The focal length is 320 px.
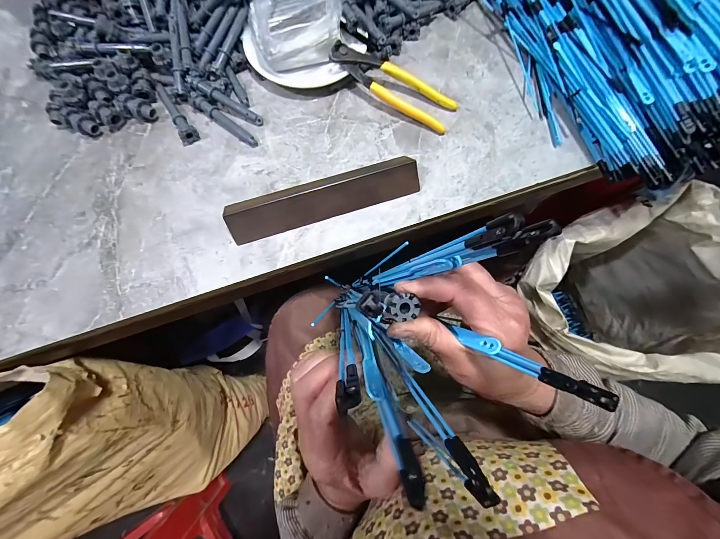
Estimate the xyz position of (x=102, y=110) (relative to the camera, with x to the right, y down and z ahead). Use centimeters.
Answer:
(-30.6, -19.0, 37.6)

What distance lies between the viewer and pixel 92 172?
37.3cm

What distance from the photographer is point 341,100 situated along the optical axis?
40.7 cm

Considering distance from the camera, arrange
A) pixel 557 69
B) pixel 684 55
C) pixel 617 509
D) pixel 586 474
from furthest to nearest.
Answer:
pixel 557 69, pixel 684 55, pixel 586 474, pixel 617 509

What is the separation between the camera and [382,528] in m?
0.228

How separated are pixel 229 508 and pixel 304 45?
3.808 ft

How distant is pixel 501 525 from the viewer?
196 mm

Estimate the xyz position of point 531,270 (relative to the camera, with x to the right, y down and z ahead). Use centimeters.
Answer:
(29.7, 0.0, 56.1)

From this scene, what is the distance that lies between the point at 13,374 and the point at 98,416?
0.332ft

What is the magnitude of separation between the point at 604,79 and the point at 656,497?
414 mm

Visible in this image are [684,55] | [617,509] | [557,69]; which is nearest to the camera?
[617,509]

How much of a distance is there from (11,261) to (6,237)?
0.029 metres

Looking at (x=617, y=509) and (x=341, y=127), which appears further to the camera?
(x=341, y=127)

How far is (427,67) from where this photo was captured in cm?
42.6

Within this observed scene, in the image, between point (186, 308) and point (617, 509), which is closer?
point (617, 509)

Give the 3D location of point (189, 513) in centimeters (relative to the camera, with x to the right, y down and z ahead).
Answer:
(-42.8, 61.3, 81.1)

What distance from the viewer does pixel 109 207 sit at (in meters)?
0.361

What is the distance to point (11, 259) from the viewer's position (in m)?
0.342

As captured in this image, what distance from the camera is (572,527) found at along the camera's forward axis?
0.587 feet

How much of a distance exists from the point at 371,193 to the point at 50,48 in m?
0.451

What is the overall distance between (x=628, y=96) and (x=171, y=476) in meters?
0.929

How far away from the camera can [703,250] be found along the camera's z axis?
0.623 metres

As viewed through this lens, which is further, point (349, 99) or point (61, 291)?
point (349, 99)
